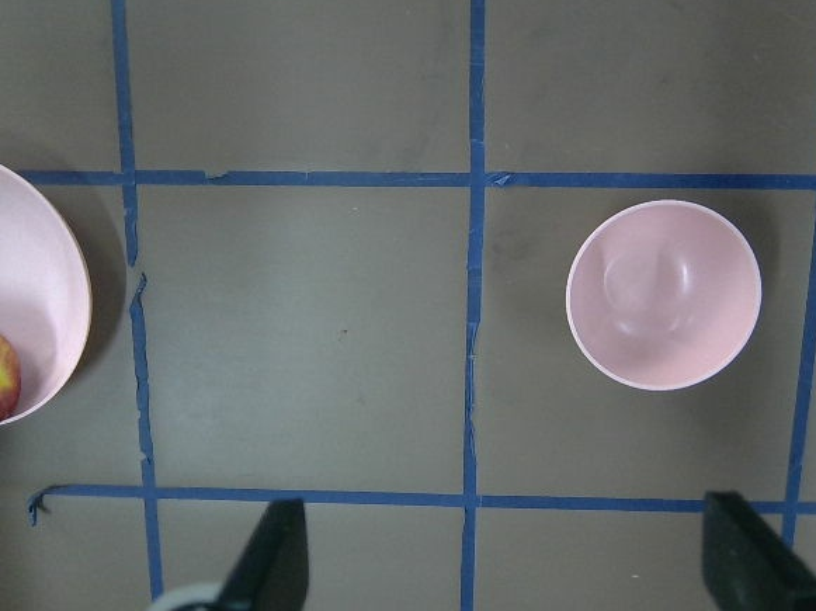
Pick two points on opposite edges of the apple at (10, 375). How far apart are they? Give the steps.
Physical span: about 5.1 cm
Endpoints: (10, 344), (10, 415)
Apparent span = 415 - 344 = 71 px
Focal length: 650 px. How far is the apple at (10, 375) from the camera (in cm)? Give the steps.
Depth = focal length * physical span / apparent span = 650 * 5.1 / 71 = 46.7 cm
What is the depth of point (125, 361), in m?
0.482
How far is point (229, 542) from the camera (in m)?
0.505
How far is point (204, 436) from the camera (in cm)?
49.0
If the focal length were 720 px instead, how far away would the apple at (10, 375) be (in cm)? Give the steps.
Depth = focal length * physical span / apparent span = 720 * 5.1 / 71 = 51.7 cm
